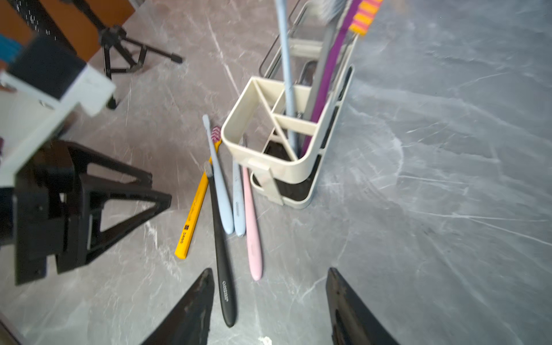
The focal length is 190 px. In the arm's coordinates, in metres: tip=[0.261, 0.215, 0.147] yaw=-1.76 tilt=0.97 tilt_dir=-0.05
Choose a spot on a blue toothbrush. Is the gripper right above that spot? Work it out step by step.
Blue toothbrush: pixel (285, 74)
Going straight down, the gripper lands at: (296, 278)
Offset right in the picture ~ 0.012 m, after correcting for the viewing angle (in raw pixels, the point is left of the landing spot)
Offset up in the picture ~ 0.137 m
Picture right, in the arm's axes = (cos(yaw), sin(yaw)) = (cos(-1.76), sin(-1.76)) = (-0.188, -0.982)
Picture up, in the arm's axes = (-sin(yaw), cos(yaw)) = (0.982, -0.188)
Move = offset right * picture right + offset up * picture up = 0.012 * (-0.188, -0.982) + 0.137 * (0.982, -0.188) = (0.132, -0.038) m
Target = tip + move = (0.261, 0.215) + (0.132, -0.038) = (0.393, 0.177) m
Length of the move = sqrt(0.132**2 + (-0.038)**2) = 0.137 m
Lined up (within 0.02 m)? 0.137 >= 0.02, so no
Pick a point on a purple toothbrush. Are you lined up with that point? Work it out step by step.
Purple toothbrush: pixel (332, 63)
Going straight down, the gripper lands at: (296, 278)
Offset right in the picture ~ 0.045 m
Offset up in the picture ~ 0.119 m
Picture right, in the arm's axes = (cos(yaw), sin(yaw)) = (cos(-1.76), sin(-1.76)) = (-0.188, -0.982)
Picture up, in the arm's axes = (-sin(yaw), cos(yaw)) = (0.982, -0.188)
Move = offset right * picture right + offset up * picture up = 0.045 * (-0.188, -0.982) + 0.119 * (0.982, -0.188) = (0.108, -0.067) m
Target = tip + move = (0.261, 0.215) + (0.108, -0.067) = (0.369, 0.148) m
Length of the move = sqrt(0.108**2 + (-0.067)**2) = 0.127 m
Lined up (within 0.02 m)? 0.127 >= 0.02, so no
